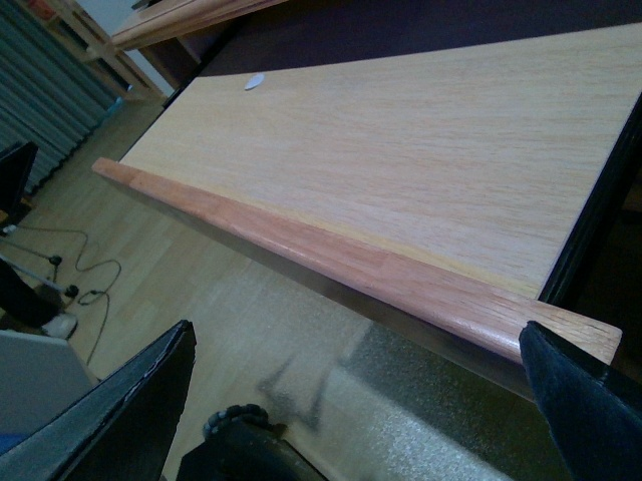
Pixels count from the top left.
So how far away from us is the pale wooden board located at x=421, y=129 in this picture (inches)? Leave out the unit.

9.1

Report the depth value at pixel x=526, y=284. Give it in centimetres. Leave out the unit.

14.9

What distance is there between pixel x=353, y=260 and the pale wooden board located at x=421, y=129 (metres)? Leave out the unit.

0.103

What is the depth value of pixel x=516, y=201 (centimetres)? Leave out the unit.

17.2

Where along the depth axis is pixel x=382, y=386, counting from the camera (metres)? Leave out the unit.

0.911

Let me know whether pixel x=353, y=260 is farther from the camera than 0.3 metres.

Nope

